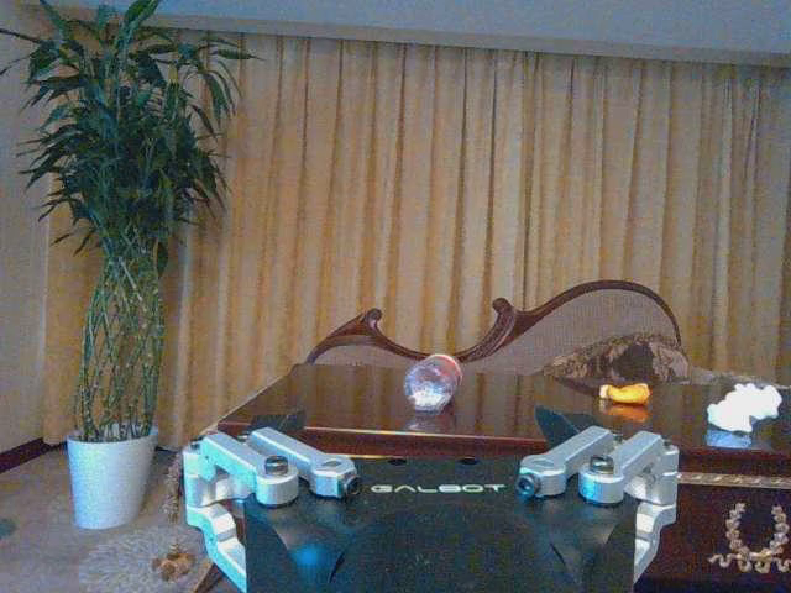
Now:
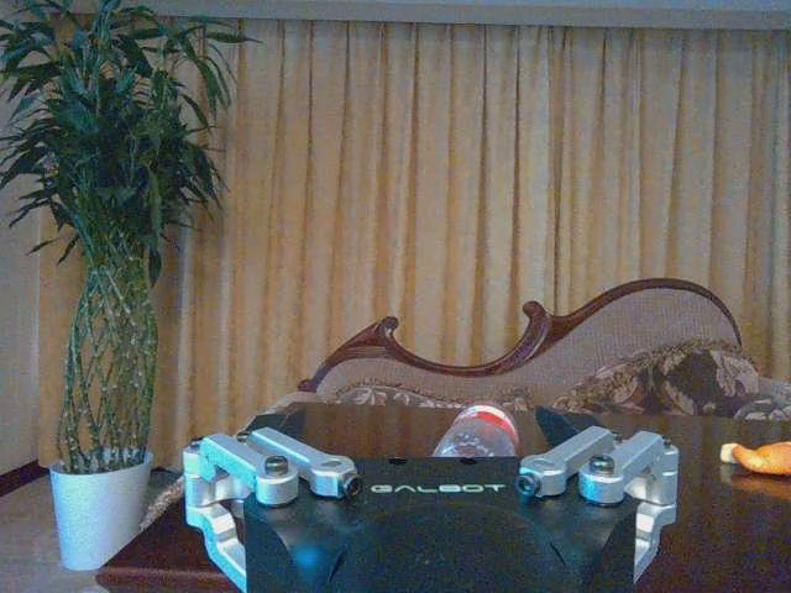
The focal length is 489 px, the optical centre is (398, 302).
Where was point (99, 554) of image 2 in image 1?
[110, 514]
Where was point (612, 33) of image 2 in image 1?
[579, 60]
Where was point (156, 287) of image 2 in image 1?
[163, 277]
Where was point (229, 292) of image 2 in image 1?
[226, 284]
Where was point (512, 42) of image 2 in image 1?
[490, 64]
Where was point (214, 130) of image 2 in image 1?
[219, 137]
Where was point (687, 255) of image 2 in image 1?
[641, 260]
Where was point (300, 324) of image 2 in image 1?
[292, 315]
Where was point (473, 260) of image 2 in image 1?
[451, 260]
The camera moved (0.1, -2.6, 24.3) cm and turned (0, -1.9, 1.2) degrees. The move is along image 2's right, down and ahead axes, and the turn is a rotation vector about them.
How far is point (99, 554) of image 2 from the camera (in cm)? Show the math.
In image 1: (110, 514)
Lens distortion: small
Corrected for the turn = (110, 514) rotated by (0, 1.9, -1.2) degrees = (136, 516)
Disparity in y = 516 - 554 = -38 px
Pixels from centre = 516 - 302 = 214 px
Depth = (focal length · move down - pixels from centre · move ahead) / disparity = (489 · (-2.6) - 214 · 24.3) / (-38) = (-1271.4 - 5200.2) / (-38) = -6471.6 / (-38) = 170.3 cm
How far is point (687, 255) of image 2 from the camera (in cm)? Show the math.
In image 1: (641, 260)
Lens distortion: small
Corrected for the turn = (641, 260) rotated by (0, 1.9, -1.2) degrees = (661, 254)
Disparity in x = 661 - 687 = -26 px
Pixels from centre = 661 - 398 = 263 px
Depth = (focal length · move right - pixels from centre · move ahead) / disparity = (489 · 0.1 - 263 · 24.3) / (-26) = (48.9 - 6390.9) / (-26) = -6342 / (-26) = 243.9 cm
